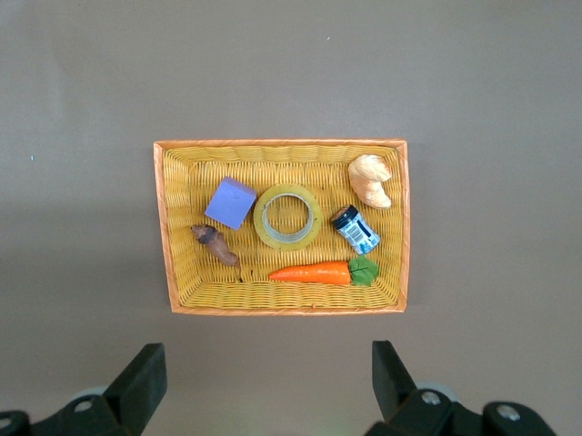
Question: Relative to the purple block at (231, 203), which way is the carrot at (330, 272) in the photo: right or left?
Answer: right

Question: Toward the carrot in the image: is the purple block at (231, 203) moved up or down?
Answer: down

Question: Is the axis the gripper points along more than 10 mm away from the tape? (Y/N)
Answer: Y

